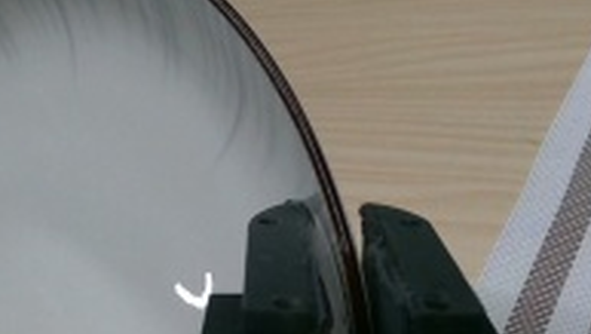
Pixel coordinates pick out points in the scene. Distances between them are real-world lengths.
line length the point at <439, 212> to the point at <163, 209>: 5.5 inches
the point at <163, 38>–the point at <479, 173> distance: 6.6 inches
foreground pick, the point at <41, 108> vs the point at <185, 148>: the point at <185, 148>
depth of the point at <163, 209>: 5.2 inches
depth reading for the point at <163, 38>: 4.8 inches
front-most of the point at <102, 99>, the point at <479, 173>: the point at <102, 99>
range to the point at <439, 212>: 9.8 inches
